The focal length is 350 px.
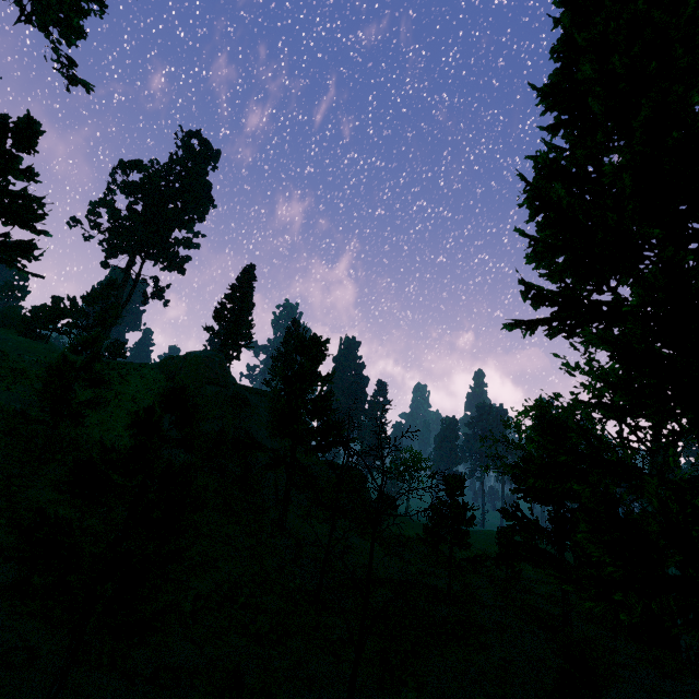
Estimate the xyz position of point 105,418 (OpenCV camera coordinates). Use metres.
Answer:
(-18.63, 5.29, 26.67)

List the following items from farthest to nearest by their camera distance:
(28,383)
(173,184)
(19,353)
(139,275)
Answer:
(173,184)
(139,275)
(19,353)
(28,383)

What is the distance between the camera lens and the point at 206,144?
2350 inches

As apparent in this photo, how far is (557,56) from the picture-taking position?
38.8 ft

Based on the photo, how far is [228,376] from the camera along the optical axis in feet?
109

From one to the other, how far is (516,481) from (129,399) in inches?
1140

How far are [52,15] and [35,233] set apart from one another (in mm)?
13213

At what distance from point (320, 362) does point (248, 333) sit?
3418cm

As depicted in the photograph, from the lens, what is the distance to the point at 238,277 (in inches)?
1800

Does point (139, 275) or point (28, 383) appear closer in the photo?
point (28, 383)

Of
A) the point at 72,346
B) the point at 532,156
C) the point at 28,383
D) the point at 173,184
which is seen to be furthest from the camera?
the point at 173,184

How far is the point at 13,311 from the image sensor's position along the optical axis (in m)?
59.1

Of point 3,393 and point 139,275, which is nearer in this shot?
point 3,393

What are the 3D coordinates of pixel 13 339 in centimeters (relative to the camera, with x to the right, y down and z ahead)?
(-3141, -97, 3269)

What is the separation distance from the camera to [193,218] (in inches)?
2303

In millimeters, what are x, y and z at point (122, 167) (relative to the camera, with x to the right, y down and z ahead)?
(-30112, -24162, 46438)

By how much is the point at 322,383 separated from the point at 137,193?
155ft

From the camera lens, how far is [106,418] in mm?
26719

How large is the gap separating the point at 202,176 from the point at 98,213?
1724 centimetres

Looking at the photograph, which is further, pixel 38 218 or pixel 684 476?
pixel 38 218

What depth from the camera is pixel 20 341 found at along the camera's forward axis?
3259cm

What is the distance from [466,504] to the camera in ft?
59.6

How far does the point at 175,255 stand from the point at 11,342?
988 inches
